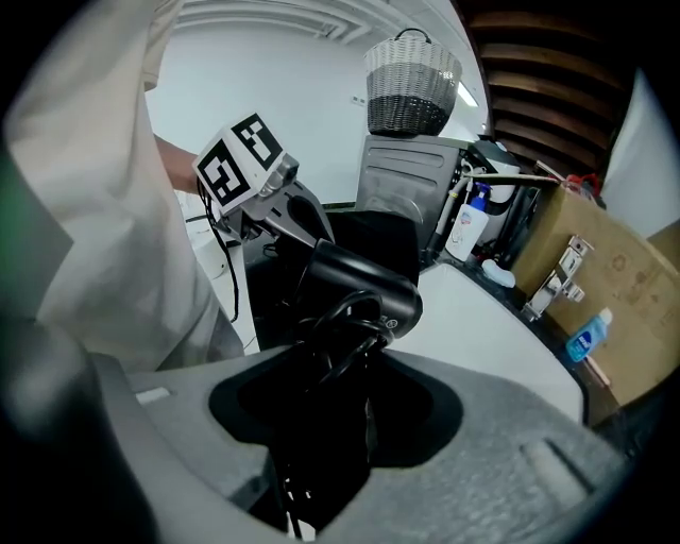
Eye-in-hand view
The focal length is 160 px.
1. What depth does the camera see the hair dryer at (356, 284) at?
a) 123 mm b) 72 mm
a
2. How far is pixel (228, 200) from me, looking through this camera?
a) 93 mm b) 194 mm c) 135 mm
c
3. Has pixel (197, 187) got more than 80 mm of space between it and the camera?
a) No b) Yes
b
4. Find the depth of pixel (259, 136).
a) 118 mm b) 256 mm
a
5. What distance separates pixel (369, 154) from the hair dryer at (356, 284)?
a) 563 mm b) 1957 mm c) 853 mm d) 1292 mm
c
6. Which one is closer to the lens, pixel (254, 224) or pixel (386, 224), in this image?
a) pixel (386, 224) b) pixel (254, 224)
b
